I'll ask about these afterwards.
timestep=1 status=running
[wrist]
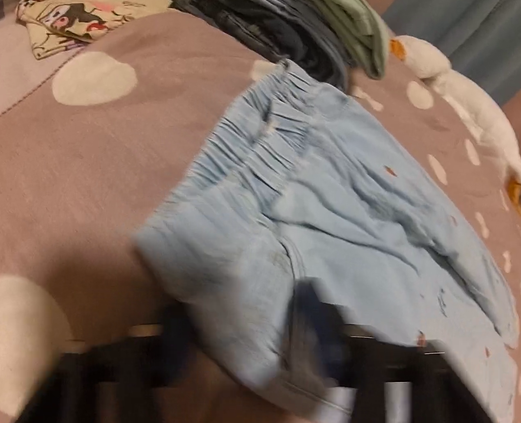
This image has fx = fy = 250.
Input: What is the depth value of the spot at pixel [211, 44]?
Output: 9.8 in
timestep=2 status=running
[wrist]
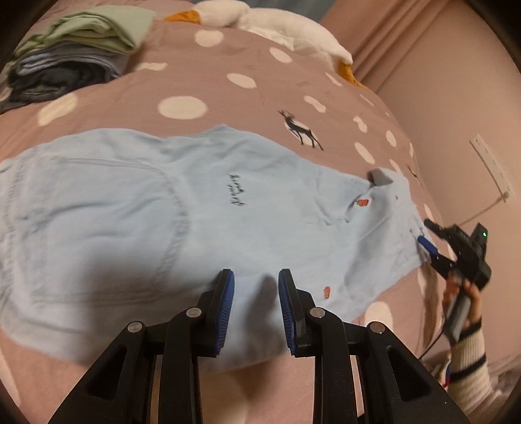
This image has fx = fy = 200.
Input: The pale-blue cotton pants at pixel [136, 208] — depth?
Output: 5.1 in
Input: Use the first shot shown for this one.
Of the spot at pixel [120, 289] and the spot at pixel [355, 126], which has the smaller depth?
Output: The spot at pixel [120, 289]
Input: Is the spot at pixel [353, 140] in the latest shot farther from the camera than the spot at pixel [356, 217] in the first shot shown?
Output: Yes
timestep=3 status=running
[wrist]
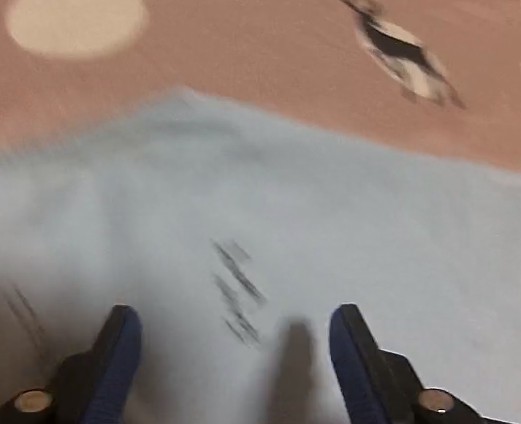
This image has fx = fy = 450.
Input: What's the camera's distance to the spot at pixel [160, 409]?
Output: 4.8 in
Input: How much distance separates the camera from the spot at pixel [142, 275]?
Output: 5.5 in
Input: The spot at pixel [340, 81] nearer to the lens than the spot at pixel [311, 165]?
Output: No
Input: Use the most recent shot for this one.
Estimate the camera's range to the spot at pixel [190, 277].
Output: 5.7 in
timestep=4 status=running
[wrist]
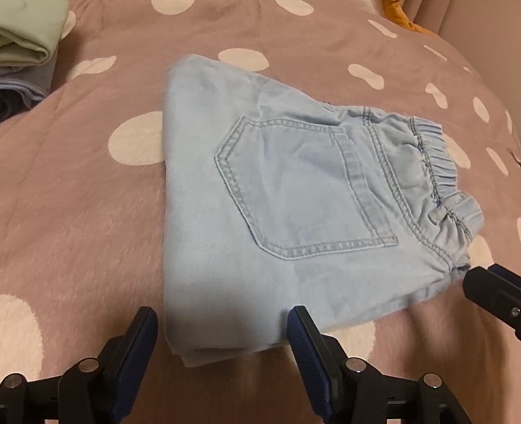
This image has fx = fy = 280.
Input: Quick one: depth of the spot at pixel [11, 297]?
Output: 4.3 in
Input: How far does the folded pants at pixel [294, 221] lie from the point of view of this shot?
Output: 6.6 in
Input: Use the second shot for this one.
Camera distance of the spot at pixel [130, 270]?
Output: 4.3 in
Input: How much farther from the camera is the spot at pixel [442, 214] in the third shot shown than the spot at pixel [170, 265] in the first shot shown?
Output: 3.6 in
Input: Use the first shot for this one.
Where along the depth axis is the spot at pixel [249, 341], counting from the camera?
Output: 4.2 in
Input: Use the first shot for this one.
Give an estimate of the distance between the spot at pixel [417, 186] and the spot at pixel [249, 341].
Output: 9.9 in
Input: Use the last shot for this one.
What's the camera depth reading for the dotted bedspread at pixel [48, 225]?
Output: 5.6 in
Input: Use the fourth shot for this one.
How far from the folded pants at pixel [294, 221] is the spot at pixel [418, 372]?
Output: 5.3 in
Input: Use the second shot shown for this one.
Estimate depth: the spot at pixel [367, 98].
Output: 23.6 in
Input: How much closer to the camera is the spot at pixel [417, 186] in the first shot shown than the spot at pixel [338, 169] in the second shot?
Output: 2.4 in
